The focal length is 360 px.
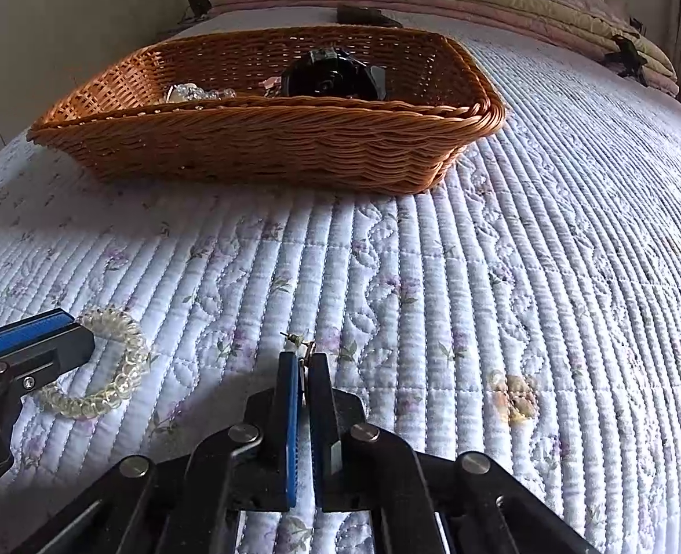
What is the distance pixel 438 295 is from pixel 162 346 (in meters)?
0.117

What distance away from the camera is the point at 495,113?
0.132 m

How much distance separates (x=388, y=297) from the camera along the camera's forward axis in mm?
149

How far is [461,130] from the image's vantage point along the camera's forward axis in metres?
0.130

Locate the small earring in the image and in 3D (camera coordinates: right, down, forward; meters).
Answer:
(299, 343), at (-0.015, 0.025, 0.135)

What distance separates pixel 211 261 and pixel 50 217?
0.473 ft

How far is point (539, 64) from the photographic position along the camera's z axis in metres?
0.507

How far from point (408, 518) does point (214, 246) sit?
0.147 m

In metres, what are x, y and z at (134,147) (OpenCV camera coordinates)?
(-0.114, -0.073, 0.167)

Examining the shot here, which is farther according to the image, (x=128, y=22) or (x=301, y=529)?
(x=128, y=22)

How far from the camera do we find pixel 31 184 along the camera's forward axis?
0.212 meters

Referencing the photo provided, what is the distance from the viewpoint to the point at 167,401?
11.6 centimetres

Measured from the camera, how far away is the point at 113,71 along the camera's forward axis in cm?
21.8

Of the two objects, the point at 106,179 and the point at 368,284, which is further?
the point at 106,179

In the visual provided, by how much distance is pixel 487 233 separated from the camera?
177 mm

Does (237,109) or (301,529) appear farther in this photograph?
(237,109)

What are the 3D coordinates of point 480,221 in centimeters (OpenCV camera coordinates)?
(7.7, -3.0, 18.4)

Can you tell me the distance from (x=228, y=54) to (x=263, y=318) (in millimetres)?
257
